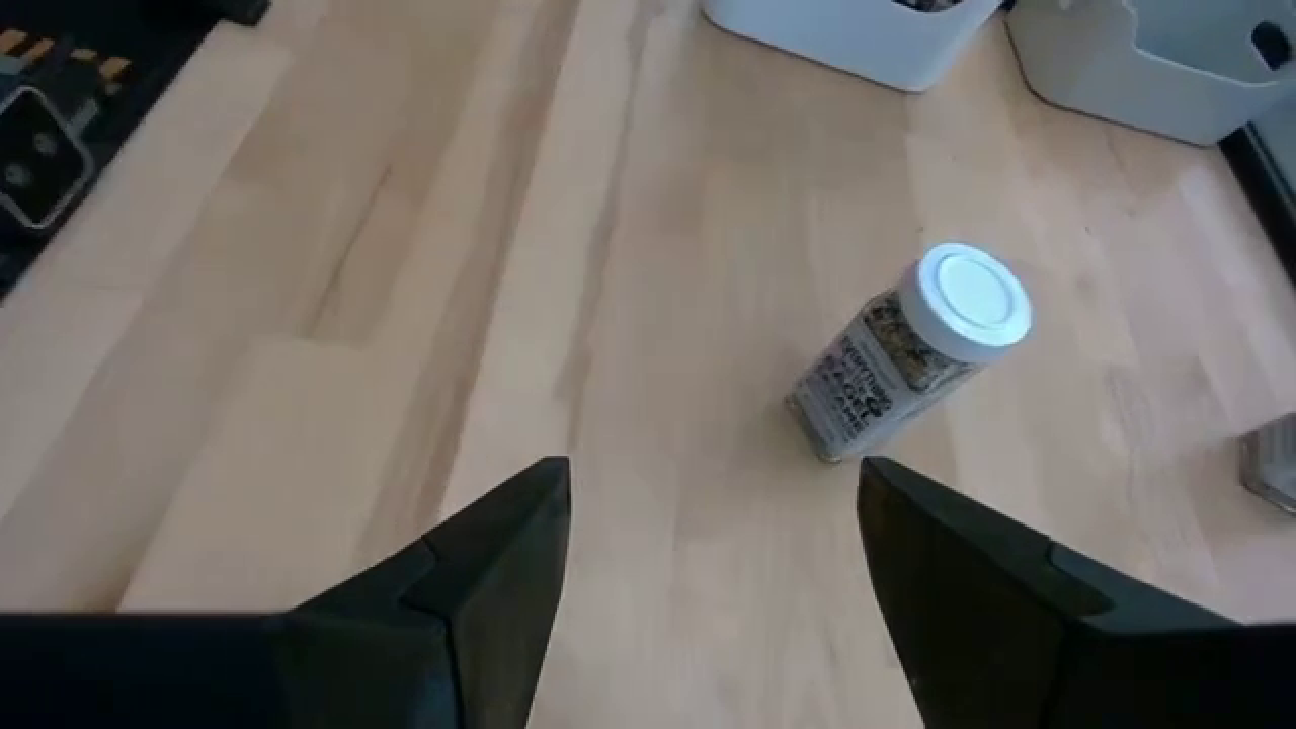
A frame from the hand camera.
gripper aperture needed for the white-capped jar?
[1] 44 millimetres
[2] 94 millimetres
[3] 65 millimetres
[4] 30 millimetres
1
Estimate the distance between the camera and the white-capped jar.
[1] 48 millimetres
[2] 222 millimetres
[3] 478 millimetres
[4] 103 millimetres
2
The white-capped jar — how long is it?
[1] 61 millimetres
[2] 111 millimetres
2
